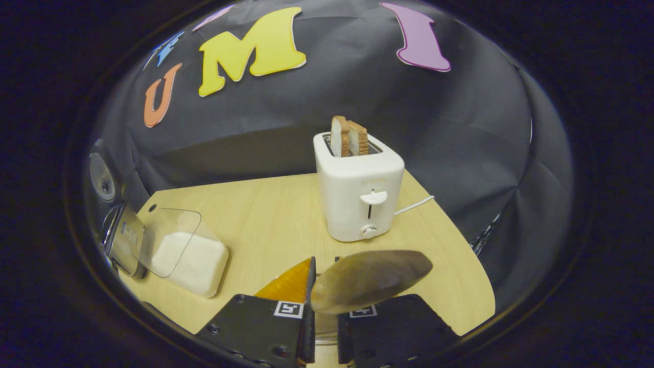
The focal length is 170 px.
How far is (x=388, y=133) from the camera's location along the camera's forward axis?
0.394 m

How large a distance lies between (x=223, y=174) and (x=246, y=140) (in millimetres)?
190

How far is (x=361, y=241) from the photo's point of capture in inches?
11.69

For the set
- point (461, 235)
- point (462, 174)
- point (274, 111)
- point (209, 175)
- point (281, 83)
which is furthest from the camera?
point (209, 175)

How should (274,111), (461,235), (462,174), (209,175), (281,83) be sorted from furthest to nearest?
(209,175)
(462,174)
(274,111)
(281,83)
(461,235)

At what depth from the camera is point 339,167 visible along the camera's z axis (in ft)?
0.692

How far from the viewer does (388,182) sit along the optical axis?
0.213m

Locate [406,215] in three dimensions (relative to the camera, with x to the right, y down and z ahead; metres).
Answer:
(0.187, 0.041, 0.341)

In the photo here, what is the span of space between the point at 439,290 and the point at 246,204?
0.485 m

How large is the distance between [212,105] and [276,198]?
38.4cm

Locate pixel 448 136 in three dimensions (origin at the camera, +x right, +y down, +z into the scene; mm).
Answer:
(365, -207, 354)

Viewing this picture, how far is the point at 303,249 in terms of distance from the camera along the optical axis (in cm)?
29.3

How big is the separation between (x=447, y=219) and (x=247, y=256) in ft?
1.468

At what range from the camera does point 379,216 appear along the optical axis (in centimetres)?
25.2

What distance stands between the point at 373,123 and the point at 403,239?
12.41 inches

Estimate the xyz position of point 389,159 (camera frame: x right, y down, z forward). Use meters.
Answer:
(0.094, -0.065, 0.221)

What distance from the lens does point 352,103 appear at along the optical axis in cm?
33.0

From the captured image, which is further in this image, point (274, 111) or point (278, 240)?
point (274, 111)

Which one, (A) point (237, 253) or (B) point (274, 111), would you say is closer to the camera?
(A) point (237, 253)

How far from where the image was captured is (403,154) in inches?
17.83

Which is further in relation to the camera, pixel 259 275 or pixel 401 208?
pixel 401 208

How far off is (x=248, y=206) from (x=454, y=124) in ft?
2.078

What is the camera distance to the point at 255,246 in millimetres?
303
